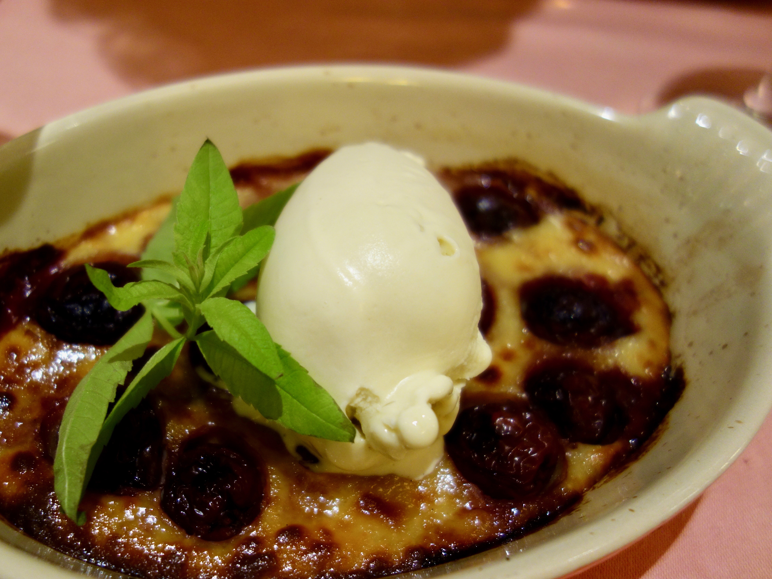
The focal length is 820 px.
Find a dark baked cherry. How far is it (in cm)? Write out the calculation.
Pixel: (507, 449)
Endpoints: (450, 430), (565, 470)
Apparent size = √((565 - 450)² + (470 - 430)²) = 122 px
True size ≈ 2.2 cm
Depth = focal length · true size / apparent size = 820 · 2.2 / 122 = 14.8 cm
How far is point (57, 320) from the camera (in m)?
0.163
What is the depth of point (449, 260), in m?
0.151
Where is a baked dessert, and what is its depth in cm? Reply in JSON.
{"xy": [247, 473], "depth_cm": 14.2}
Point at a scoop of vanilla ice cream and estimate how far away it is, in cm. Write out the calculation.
Pixel: (378, 307)
Endpoints: (355, 146), (398, 473)
Apparent size = √((398 - 355)² + (473 - 146)²) = 330 px
True size ≈ 5.9 cm
Depth = focal length · true size / apparent size = 820 · 5.9 / 330 = 14.7 cm
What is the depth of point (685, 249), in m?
0.174
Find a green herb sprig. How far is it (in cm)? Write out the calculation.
Pixel: (195, 301)
Endpoints: (82, 523), (288, 189)
Apparent size = √((288 - 82)² + (523 - 189)²) = 392 px
True size ≈ 6.9 cm
Depth = focal length · true size / apparent size = 820 · 6.9 / 392 = 14.4 cm
